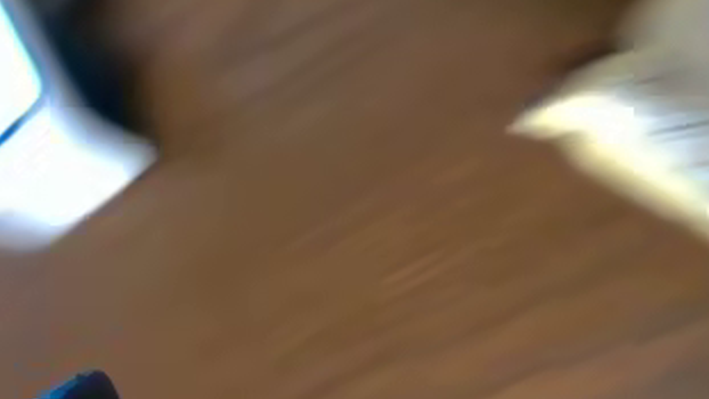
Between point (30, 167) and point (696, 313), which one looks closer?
point (696, 313)

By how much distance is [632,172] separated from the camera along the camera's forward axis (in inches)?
11.55

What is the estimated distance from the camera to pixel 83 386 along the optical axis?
3.50 inches

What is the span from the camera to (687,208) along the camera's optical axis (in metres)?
0.280

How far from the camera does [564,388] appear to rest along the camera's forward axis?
0.978ft

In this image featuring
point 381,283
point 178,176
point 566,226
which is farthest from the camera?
point 178,176

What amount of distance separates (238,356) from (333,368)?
0.187 feet

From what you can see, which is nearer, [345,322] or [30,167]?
[345,322]

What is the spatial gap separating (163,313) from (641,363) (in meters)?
0.253

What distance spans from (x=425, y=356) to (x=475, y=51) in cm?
14.2

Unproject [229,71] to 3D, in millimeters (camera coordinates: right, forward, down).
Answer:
(-67, 423, -71)

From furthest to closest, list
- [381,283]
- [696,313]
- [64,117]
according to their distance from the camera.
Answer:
1. [64,117]
2. [381,283]
3. [696,313]

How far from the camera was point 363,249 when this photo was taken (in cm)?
36.0

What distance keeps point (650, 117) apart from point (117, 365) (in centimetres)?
31.1

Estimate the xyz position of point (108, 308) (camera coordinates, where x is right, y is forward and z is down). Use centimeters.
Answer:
(-13.3, 44.3, 6.0)

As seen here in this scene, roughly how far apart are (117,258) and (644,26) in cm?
31.2

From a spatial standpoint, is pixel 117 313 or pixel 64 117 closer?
pixel 64 117

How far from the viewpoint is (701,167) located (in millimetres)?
277

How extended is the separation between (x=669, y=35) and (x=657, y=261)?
9.5cm

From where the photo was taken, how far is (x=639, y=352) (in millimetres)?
284

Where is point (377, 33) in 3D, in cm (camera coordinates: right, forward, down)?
(1.2, 37.4, -8.4)

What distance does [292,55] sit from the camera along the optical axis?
0.401 m

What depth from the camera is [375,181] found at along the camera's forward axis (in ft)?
1.188
